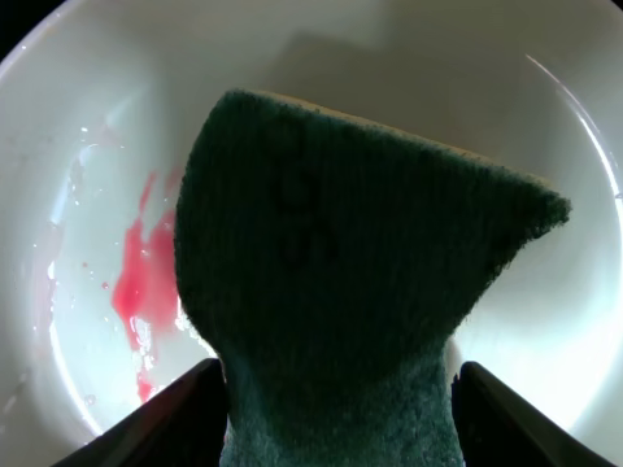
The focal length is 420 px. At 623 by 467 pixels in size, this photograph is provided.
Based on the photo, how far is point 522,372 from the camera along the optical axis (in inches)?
4.92

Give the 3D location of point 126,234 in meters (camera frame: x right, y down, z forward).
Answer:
(-0.047, 0.000, 0.111)

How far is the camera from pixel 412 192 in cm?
7.3

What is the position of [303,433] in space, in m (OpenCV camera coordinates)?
(-0.002, 0.042, 0.088)

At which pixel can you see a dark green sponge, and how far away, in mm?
(338, 261), 77 mm

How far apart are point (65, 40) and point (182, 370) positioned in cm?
8.7

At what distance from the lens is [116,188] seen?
10.7cm

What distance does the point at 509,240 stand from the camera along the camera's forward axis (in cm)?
7.3

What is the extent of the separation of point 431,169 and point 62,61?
0.263 ft

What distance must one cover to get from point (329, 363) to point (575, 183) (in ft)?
0.260

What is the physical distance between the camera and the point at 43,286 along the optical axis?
0.374ft

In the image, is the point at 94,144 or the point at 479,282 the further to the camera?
the point at 94,144

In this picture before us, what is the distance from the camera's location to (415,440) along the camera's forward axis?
0.292 feet

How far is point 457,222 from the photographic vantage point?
73 mm

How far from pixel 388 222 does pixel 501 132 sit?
0.051 meters

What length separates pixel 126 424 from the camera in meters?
0.066

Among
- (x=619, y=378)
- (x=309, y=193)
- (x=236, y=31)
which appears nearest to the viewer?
(x=309, y=193)

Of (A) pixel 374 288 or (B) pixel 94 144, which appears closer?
(A) pixel 374 288
